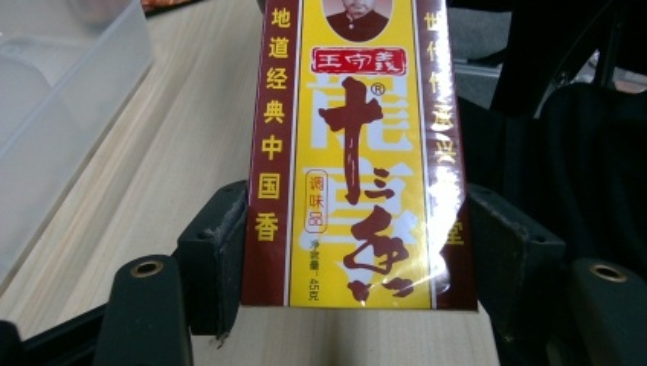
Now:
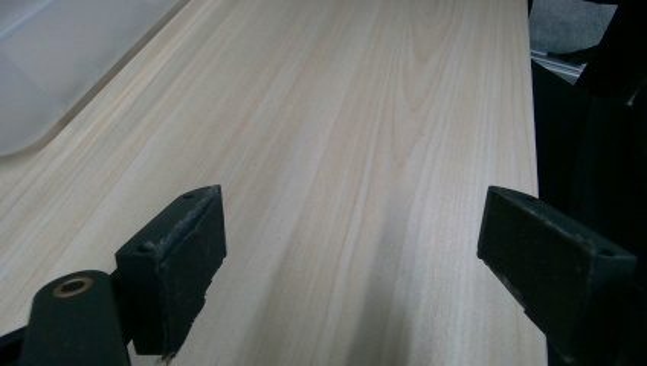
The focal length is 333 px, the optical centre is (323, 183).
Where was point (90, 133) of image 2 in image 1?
[44, 276]
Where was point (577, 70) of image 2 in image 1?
[495, 72]
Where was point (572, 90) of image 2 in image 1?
[489, 115]
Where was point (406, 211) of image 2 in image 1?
hidden
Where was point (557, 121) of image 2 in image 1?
[482, 148]
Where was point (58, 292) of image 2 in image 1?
on the gripper
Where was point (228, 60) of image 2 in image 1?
[172, 167]
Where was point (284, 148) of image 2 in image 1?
hidden
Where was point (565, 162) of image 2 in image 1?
[495, 186]
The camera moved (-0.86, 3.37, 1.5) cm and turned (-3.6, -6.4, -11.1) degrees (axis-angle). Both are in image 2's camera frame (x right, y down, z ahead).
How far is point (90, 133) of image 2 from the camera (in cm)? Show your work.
Same point in image 1: (44, 276)
Lens distortion: small
Without the rotation = (44, 276) rotated by (3.6, 6.4, 11.1) degrees = (95, 201)
Disparity in y = 201 - 133 = 68 px
Pixels from centre = 201 - 183 = 18 px
Depth = (focal length * move down - pixels from centre * move ahead) / disparity = (333 * 3.37 - 18 * 1.5) / 68 = (1122.21 - 27) / 68 = 1095.21 / 68 = 16.1 cm
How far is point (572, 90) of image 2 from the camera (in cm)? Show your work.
Same point in image 1: (489, 115)
Lens distortion: small
Without the rotation = (489, 115) rotated by (3.6, 6.4, 11.1) degrees = (554, 128)
Disparity in y = 128 - 90 = 38 px
Pixels from centre = 128 - 183 = -55 px
Depth = (focal length * move down - pixels from centre * move ahead) / disparity = (333 * 3.37 - (-55) * 1.5) / 38 = (1122.21 - (-82.5)) / 38 = 1204.71 / 38 = 31.7 cm
